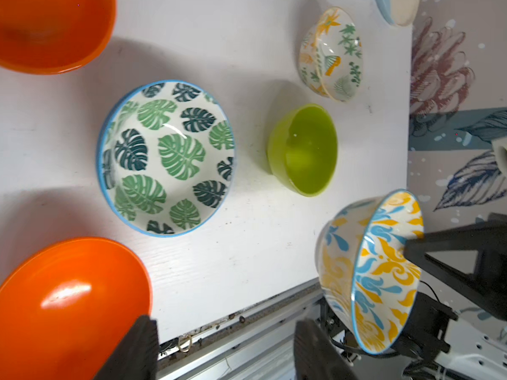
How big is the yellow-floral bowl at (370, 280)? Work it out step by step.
Physical size: about 11.4 cm
Edge pixels: (362, 349), (372, 198)
Size in pixels = sqrt((372 - 362)^2 + (349 - 198)^2) = 151 px
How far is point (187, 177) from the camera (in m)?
0.288
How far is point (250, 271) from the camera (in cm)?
38.4
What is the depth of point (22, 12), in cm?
21.5
